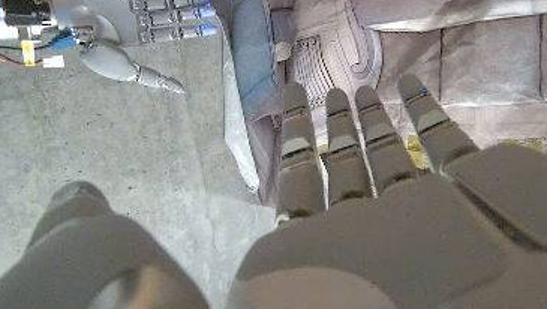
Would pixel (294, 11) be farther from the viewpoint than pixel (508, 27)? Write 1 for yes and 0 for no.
1
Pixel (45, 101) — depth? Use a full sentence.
The distance from the camera to pixel (45, 101) is 88.9 centimeters.
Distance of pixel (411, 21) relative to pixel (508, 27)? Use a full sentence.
The Euclidean distance from pixel (508, 27) to pixel (411, 21) measures 19.4 centimeters.
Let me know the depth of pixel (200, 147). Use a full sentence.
The camera depth at pixel (200, 147) is 118.5 centimeters.
